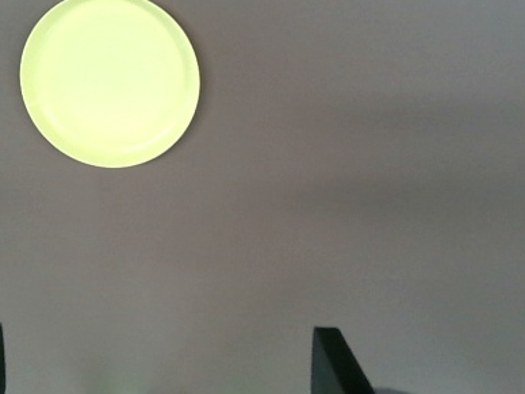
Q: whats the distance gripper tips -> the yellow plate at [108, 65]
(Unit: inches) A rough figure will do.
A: 16 in.
